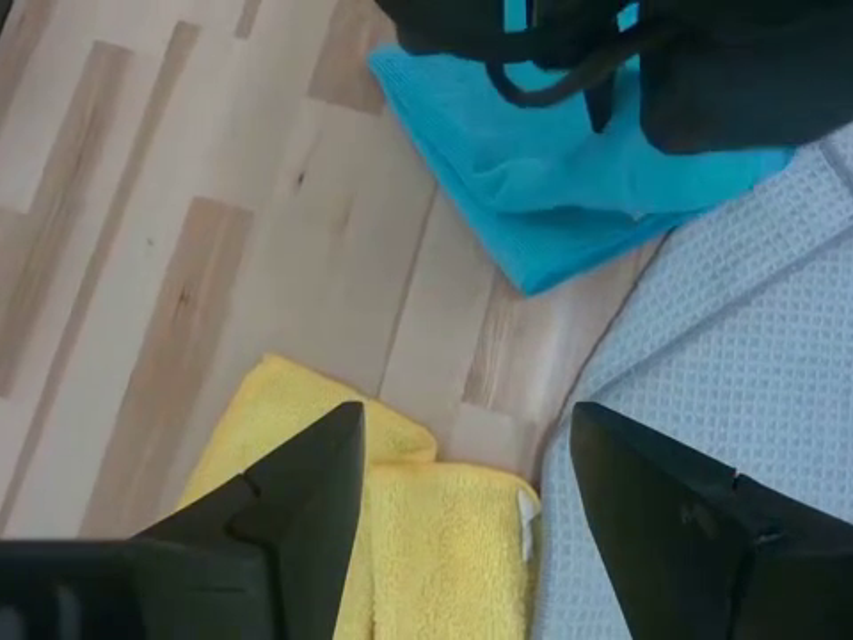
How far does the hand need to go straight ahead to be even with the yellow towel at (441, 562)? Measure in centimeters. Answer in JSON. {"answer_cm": 13.6}
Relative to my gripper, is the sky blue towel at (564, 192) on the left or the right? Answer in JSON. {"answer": "right"}
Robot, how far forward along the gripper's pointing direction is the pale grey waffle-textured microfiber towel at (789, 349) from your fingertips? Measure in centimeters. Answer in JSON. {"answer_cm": 19.9}
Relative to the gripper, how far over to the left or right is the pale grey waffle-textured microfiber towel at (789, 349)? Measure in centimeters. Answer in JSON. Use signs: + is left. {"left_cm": -19.8}
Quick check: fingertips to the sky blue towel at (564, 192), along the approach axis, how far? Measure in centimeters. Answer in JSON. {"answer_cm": 19.4}
